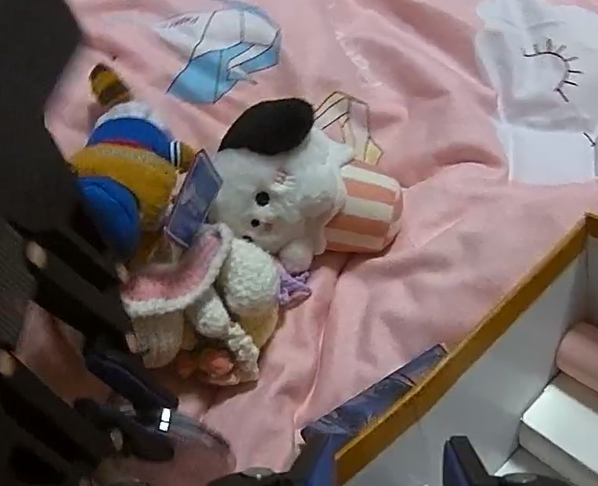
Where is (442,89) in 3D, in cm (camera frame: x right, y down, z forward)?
(10.1, -11.3, 40.9)

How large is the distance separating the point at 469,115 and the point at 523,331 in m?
0.212

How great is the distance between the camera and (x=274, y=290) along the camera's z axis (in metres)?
0.285

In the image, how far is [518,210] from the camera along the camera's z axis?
32.4 centimetres

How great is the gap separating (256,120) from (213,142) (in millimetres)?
68

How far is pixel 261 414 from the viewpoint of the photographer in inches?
11.79

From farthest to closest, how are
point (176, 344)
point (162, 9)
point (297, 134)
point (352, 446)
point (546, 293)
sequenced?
point (162, 9), point (297, 134), point (176, 344), point (546, 293), point (352, 446)

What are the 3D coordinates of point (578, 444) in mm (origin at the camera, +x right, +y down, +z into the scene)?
(130, 95, 243)

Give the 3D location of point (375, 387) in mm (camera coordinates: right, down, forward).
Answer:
(39, 74, 296)

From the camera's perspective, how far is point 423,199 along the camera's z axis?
366 mm

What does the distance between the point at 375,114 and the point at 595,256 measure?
21.9cm

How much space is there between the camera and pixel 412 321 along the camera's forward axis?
12.45 inches

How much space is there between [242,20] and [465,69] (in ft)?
0.565

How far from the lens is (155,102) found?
0.360 meters

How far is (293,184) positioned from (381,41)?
19.5 cm

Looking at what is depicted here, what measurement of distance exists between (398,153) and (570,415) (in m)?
0.219

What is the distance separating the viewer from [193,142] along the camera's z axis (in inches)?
14.33

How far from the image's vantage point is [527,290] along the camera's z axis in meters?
0.224

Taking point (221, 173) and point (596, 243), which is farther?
point (221, 173)

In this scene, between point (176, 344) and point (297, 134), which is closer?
point (176, 344)

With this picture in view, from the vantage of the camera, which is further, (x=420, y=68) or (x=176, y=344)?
(x=420, y=68)

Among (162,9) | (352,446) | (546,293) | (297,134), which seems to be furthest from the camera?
(162,9)

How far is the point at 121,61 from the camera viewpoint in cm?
38.2
